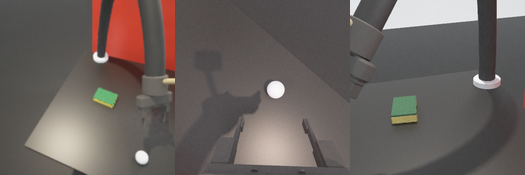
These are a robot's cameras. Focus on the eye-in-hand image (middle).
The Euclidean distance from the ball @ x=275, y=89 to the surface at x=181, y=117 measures 223 mm.
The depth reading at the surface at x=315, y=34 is 1184 mm.
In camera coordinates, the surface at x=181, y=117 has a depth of 278 mm.
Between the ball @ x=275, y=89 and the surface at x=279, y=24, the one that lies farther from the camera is the surface at x=279, y=24.
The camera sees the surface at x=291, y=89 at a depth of 329 mm.
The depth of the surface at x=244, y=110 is 301 mm.
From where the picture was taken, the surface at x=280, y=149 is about 297 mm away.
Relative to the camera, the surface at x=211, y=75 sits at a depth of 305 mm.
